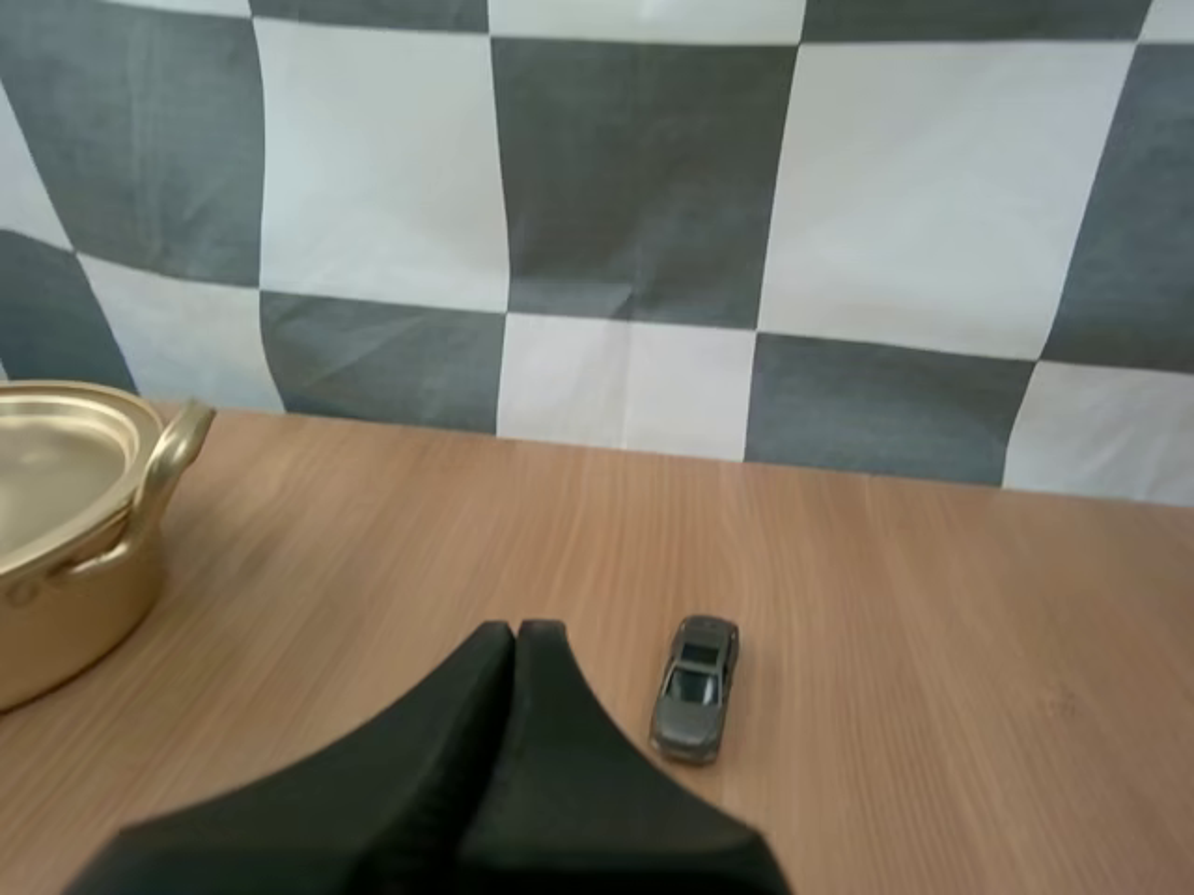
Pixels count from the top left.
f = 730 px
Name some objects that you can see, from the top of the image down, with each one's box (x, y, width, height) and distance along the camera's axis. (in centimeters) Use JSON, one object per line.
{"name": "checkered cloth", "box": [0, 0, 1194, 503], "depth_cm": 38.8}
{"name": "gold metal pot", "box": [0, 382, 215, 328], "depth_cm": 29.3}
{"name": "gray toy car", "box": [651, 615, 88, 148], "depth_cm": 26.1}

